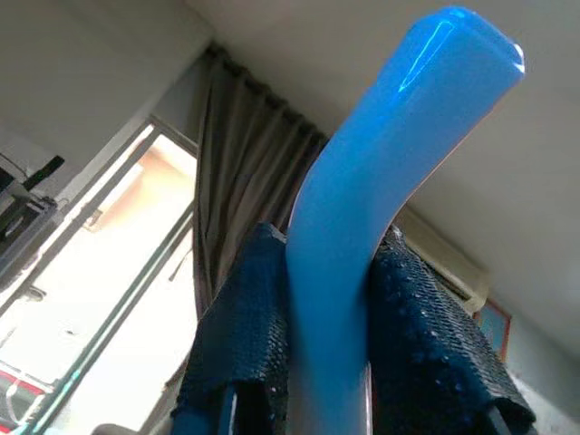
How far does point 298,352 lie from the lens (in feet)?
0.248

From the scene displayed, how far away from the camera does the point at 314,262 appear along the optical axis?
74 millimetres

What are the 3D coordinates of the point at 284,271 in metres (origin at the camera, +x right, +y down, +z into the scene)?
(-0.001, 0.012, 0.078)

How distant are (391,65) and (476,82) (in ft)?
0.052

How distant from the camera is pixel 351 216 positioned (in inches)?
2.84

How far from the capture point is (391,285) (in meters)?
0.069

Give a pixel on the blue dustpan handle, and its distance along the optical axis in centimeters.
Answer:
(380,172), 7.1 centimeters

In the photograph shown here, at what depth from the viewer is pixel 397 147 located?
0.229 feet

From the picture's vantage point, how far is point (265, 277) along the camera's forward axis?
73 millimetres

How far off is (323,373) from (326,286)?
0.018 meters

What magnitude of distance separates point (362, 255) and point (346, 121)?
0.028 m

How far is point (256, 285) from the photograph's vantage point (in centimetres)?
7.1

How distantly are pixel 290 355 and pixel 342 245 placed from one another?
0.082 ft

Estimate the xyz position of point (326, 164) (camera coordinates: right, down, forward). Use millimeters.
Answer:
(8, -10, 75)

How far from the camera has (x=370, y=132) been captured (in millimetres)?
71
